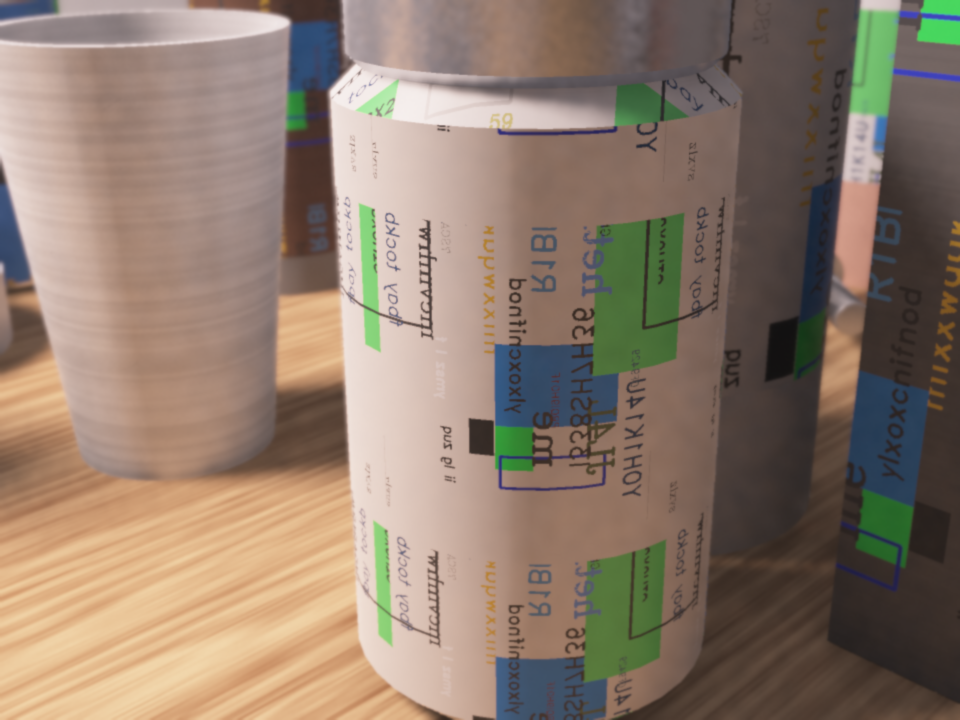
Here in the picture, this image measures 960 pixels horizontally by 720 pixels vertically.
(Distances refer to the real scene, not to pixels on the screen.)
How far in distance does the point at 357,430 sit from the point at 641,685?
6.9cm

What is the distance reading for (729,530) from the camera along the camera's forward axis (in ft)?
0.926

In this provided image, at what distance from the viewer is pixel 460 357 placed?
19.4 centimetres

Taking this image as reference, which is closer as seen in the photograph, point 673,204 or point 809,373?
point 673,204

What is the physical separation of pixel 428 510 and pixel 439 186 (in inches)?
2.22

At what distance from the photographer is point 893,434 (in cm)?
22.7

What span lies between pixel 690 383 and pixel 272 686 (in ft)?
0.335

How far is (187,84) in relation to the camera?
0.910 ft

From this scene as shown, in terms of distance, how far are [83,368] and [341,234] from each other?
0.128 metres

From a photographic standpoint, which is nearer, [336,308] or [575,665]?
[575,665]

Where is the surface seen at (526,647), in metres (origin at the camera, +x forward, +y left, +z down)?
(0.212, -0.008, 0.049)

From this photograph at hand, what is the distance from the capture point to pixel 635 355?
0.195m

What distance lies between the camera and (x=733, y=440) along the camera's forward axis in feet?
0.897

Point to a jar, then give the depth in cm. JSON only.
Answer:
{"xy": [534, 343], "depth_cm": 19.1}

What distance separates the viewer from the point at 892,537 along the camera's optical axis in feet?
0.763

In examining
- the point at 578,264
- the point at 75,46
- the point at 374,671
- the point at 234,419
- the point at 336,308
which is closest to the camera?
the point at 578,264

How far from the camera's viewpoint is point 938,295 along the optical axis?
0.213 meters

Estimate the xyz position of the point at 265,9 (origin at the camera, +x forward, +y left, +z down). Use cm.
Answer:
(41.9, 7.3, -12.0)
